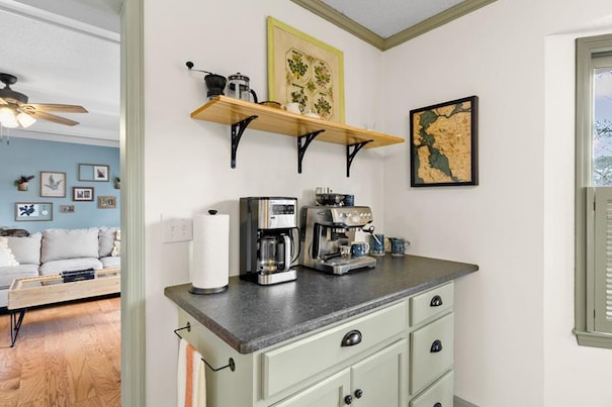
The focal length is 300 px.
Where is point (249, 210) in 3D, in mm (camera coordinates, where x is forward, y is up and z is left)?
(1381, -33, 261)

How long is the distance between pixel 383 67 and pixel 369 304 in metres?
1.86

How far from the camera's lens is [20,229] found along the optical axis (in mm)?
4312

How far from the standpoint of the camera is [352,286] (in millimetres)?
1311

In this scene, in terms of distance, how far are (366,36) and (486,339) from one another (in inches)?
82.4

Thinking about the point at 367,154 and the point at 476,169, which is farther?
the point at 367,154

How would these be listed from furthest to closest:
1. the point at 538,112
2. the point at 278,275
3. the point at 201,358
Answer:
the point at 538,112
the point at 278,275
the point at 201,358

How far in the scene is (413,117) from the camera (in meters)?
2.07

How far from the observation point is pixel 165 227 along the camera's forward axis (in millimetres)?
1277

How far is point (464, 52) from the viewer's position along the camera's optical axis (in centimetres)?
186

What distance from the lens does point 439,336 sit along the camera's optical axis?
4.92 ft

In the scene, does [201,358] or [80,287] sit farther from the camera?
[80,287]

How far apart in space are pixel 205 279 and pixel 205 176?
19.3 inches

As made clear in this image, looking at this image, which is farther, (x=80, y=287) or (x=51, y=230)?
(x=51, y=230)

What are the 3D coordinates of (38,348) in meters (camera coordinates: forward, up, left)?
(2.71, -1.34, 2.45)

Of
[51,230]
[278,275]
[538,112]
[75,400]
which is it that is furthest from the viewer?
[51,230]

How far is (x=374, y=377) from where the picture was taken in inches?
45.6

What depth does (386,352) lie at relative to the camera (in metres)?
1.21

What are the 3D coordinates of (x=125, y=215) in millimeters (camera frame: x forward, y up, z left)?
(1192, -49, 720)

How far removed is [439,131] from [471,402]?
165 cm

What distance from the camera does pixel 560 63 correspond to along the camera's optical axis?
5.22 feet

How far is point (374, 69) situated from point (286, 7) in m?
0.81

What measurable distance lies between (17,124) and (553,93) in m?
4.66
